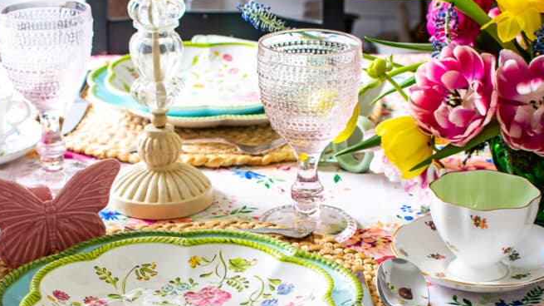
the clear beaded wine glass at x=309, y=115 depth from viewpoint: 42.2 inches
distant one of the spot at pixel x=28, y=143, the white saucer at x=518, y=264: the spot at pixel x=28, y=143
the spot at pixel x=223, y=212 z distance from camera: 46.2 inches
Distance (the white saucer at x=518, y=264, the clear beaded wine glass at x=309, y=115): 8.2 inches
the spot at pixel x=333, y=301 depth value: 37.3 inches
